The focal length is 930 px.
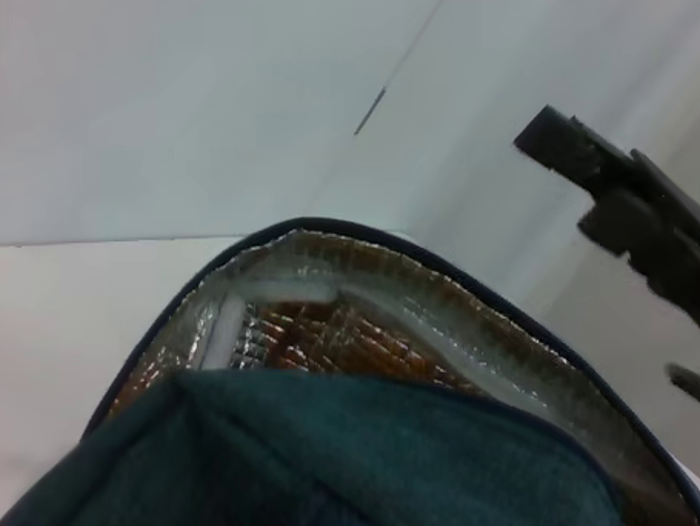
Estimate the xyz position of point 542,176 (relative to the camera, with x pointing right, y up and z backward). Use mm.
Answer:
(248, 112, -1207)

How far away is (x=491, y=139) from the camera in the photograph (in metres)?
0.98

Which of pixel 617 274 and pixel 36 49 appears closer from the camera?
pixel 36 49

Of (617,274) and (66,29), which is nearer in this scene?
(66,29)

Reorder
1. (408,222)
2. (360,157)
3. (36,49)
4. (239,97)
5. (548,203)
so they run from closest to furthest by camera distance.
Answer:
(36,49) → (239,97) → (360,157) → (408,222) → (548,203)

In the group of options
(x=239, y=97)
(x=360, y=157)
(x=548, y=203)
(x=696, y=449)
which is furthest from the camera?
(x=696, y=449)

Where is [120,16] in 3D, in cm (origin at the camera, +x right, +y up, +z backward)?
(-11.5, 12.4, -46.9)

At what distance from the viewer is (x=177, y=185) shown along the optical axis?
61.0 cm

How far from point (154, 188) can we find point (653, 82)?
91.4cm

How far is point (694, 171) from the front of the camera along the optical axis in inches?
69.38

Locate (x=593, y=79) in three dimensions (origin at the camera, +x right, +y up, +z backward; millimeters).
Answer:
(283, 215, -1091)

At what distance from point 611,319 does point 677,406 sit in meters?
0.20

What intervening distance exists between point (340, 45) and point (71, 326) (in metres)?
0.27

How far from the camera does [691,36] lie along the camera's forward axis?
1.29 m

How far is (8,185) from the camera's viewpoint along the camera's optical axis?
1.625 ft

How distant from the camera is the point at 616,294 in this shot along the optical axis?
1848 millimetres

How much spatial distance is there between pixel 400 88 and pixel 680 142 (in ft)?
3.84

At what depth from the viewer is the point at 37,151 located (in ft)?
1.62

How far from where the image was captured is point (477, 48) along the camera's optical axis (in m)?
0.80

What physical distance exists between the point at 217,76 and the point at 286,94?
7.8 cm

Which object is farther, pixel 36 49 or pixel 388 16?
pixel 388 16

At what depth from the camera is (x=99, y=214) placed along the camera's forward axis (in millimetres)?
570

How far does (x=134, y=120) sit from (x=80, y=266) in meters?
0.10
